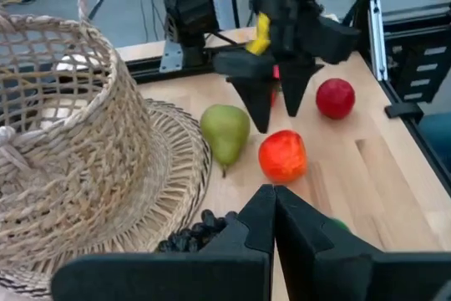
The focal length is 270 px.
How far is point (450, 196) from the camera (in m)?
0.362
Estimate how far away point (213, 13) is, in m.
0.535
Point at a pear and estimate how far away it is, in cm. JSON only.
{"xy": [226, 132], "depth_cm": 41.1}
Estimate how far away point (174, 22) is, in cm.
53.1
